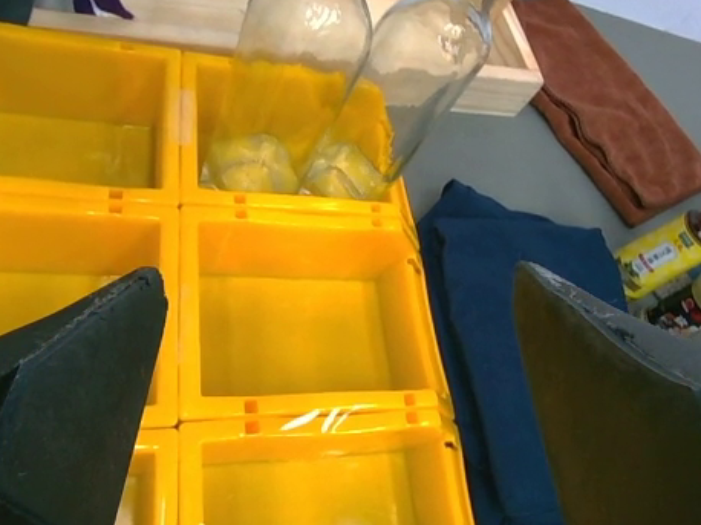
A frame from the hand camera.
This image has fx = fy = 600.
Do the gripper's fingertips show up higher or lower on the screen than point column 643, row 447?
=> The gripper's fingertips are higher in the photo.
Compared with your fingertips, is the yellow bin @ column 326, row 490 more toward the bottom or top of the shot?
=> The yellow bin @ column 326, row 490 is closer to the bottom edge than the fingertips.
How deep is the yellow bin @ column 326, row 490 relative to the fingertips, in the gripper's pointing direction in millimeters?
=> Roughly 17 millimetres ahead of the tips.
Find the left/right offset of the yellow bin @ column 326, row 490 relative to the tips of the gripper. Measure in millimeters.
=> My estimate is 4 millimetres left.
